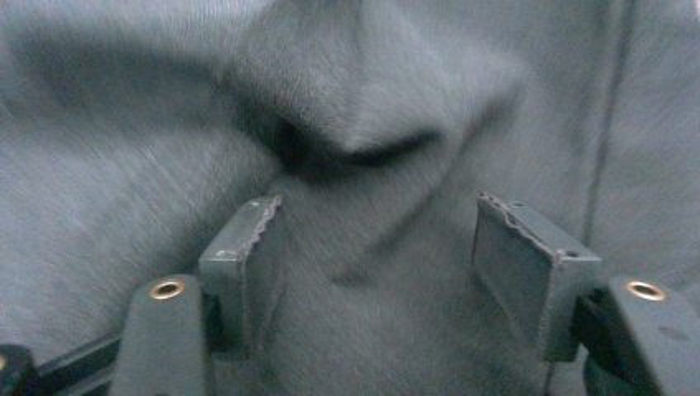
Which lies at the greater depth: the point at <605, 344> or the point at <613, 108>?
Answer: The point at <613, 108> is deeper.
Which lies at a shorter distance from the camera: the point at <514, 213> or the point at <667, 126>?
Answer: The point at <514, 213> is closest.
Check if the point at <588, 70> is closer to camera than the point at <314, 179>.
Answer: No.
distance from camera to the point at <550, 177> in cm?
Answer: It's about 13.6cm away.
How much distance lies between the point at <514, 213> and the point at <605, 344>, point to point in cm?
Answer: I get 3.3cm.
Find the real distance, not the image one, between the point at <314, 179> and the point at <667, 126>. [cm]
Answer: About 13.9cm.
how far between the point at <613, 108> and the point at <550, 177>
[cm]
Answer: It's about 4.1cm.
